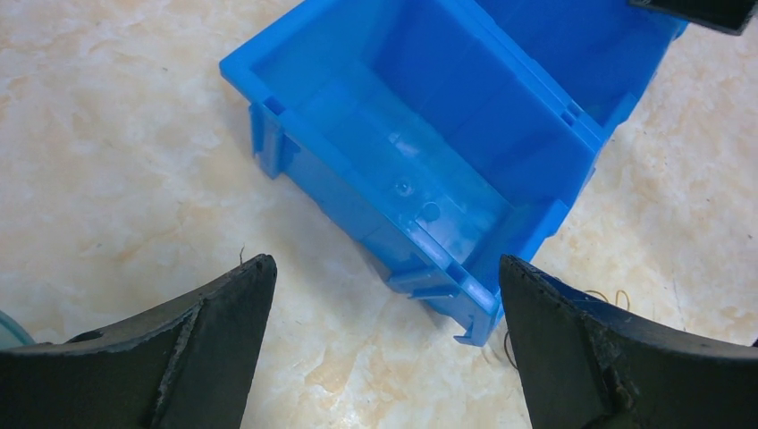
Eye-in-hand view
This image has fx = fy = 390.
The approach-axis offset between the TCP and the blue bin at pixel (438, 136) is 0.20 m.
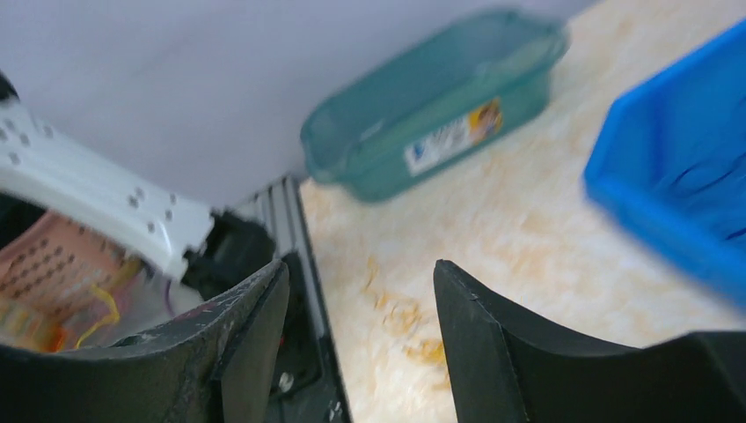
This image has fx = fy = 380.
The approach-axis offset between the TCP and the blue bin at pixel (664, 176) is 0.16 m.
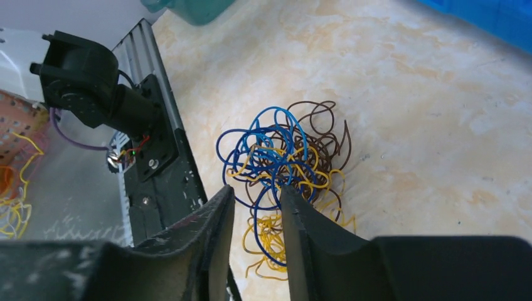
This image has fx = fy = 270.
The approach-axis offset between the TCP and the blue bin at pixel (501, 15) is 0.10 m.
